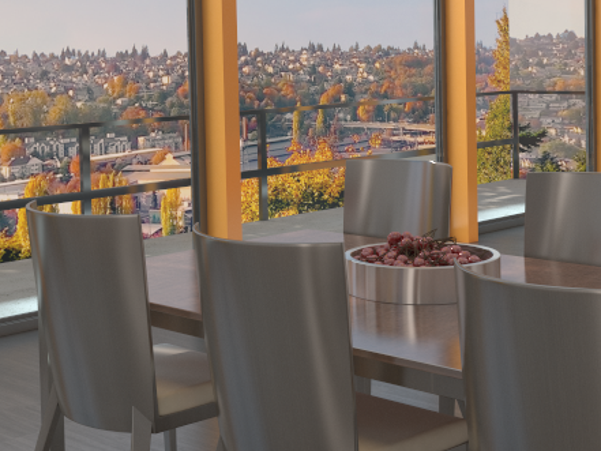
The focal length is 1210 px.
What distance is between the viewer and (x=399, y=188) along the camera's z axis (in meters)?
4.34

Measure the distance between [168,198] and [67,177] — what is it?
68 centimetres

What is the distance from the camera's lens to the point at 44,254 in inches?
126

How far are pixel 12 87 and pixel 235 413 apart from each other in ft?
11.4

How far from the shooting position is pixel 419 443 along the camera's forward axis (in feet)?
9.42

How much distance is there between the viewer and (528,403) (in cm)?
220

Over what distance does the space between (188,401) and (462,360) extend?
3.64ft

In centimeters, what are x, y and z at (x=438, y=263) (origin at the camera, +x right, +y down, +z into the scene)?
(37, 10, 327)

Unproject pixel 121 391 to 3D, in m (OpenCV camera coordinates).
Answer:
(-0.47, 0.43, 3.20)

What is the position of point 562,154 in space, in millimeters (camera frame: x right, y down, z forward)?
(2032, -555, 9448)

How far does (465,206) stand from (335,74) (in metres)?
1.45

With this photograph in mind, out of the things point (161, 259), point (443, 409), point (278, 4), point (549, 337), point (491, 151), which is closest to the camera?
point (549, 337)

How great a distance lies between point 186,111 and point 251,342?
4.10 meters

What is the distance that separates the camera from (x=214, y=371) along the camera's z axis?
285 cm

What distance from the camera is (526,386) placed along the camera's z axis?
86.1 inches

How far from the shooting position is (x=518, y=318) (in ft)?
7.07

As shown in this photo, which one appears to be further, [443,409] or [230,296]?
[443,409]

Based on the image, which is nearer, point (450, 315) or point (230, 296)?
point (230, 296)

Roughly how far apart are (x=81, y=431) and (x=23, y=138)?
6.40ft

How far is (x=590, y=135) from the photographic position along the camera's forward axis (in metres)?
9.71

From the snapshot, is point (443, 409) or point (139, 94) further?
point (139, 94)

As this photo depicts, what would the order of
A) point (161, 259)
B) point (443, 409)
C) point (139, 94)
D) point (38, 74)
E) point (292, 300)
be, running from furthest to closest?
point (139, 94) → point (38, 74) → point (161, 259) → point (443, 409) → point (292, 300)

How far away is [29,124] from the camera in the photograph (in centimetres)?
594
